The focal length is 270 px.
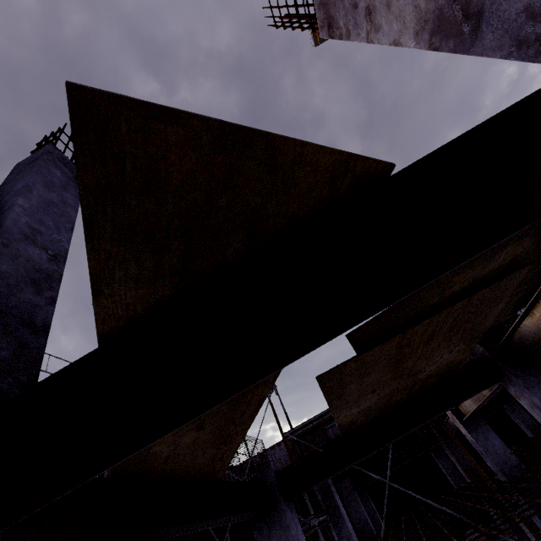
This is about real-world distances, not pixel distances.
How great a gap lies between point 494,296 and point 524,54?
2.13 m

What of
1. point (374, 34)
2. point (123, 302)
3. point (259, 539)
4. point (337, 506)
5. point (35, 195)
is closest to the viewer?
point (123, 302)

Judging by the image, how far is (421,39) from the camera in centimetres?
280

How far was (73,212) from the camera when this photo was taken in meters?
3.53

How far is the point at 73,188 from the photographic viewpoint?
3863mm

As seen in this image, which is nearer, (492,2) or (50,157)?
(492,2)

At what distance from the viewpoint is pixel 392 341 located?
2607 millimetres

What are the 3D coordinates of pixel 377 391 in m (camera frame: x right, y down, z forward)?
(1.43, 1.63, 3.63)

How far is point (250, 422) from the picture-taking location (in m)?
2.60

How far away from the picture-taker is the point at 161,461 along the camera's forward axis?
240cm

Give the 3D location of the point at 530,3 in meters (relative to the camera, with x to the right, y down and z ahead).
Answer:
(1.85, -1.89, 1.92)

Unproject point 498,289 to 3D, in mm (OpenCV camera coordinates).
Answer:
(2319, 194, 2754)

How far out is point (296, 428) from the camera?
8.01m

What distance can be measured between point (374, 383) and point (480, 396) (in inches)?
212

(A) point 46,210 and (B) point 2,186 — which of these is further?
(B) point 2,186

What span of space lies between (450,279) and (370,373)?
52.3 inches

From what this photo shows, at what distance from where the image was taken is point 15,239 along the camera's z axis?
2.44 metres

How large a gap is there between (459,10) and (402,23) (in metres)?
0.71

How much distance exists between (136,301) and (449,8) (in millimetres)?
3517

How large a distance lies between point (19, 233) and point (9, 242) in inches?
7.1

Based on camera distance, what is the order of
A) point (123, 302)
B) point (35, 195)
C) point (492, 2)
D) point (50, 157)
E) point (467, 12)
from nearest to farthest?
point (123, 302) < point (492, 2) < point (467, 12) < point (35, 195) < point (50, 157)

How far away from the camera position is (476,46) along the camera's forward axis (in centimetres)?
238

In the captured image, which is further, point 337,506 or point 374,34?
point 337,506
